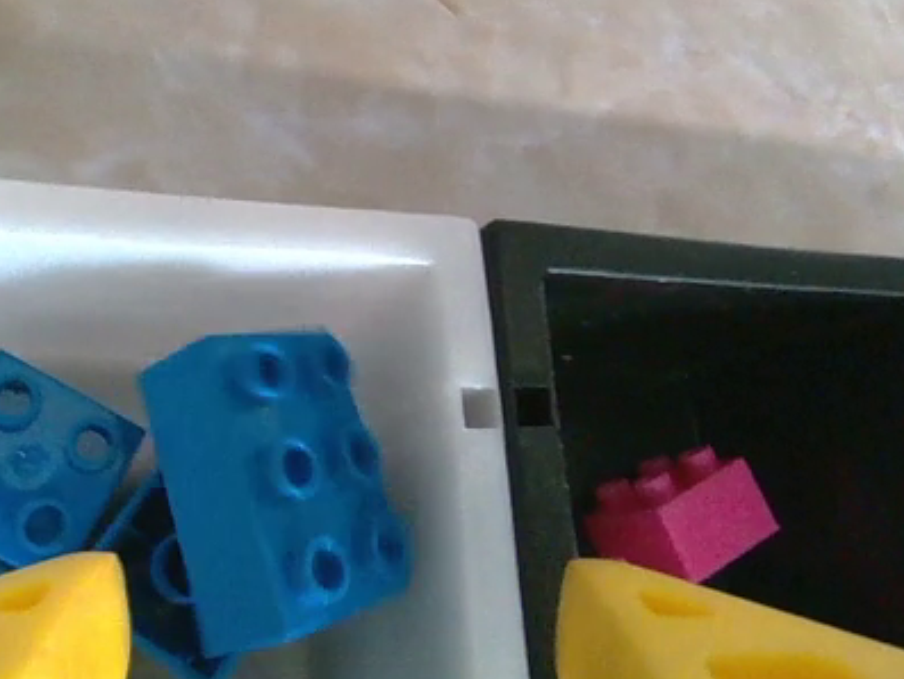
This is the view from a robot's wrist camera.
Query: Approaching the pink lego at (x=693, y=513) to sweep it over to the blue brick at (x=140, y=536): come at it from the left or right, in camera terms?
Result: right
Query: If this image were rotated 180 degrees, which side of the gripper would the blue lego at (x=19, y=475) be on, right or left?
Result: right
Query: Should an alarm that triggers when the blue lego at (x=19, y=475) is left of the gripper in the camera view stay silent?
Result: no
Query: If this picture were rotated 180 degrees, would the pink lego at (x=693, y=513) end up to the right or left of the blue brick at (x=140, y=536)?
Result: left
